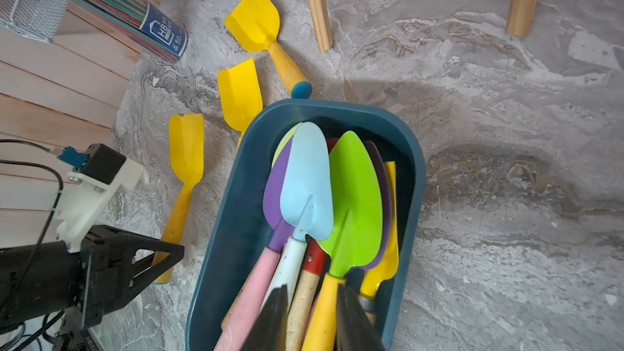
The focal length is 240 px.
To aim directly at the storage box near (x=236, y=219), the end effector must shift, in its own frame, down.
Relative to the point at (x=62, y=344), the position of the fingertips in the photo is higher.
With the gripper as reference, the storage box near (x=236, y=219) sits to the left.
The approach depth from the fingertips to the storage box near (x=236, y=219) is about 126 mm.
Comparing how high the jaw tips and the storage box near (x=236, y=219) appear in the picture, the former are lower.
